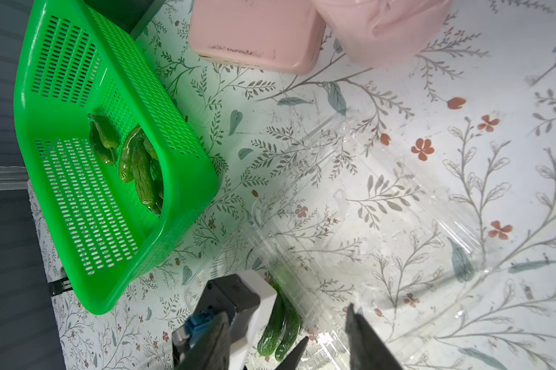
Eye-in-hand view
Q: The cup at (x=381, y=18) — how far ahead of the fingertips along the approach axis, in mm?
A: 111 mm
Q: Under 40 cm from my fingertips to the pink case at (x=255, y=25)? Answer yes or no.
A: yes
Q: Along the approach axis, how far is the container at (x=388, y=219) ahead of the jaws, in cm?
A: 12.8 cm
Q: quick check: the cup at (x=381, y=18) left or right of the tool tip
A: right
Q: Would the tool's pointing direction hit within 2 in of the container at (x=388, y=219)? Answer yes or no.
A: no
